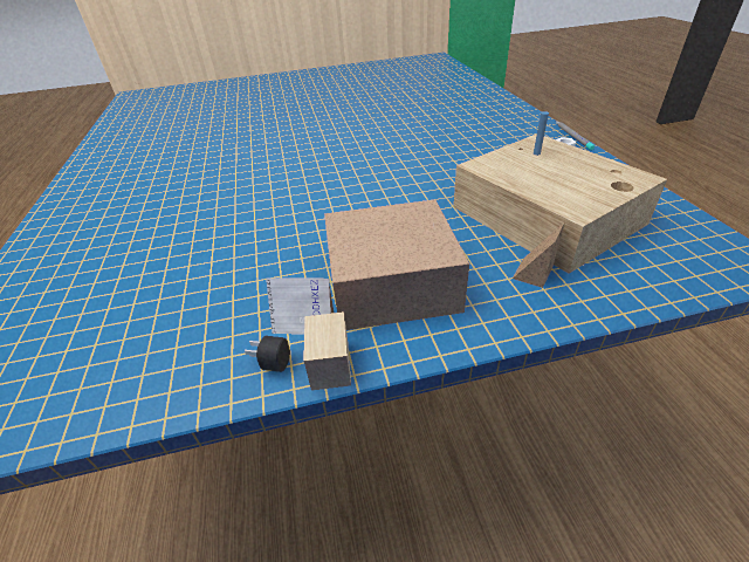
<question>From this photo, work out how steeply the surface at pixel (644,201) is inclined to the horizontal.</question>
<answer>90°</answer>
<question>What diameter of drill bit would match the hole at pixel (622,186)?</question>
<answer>0.03m</answer>
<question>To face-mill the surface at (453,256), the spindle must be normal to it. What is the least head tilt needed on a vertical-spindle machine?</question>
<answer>0°</answer>
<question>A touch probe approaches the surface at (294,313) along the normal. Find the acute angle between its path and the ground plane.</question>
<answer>21°</answer>
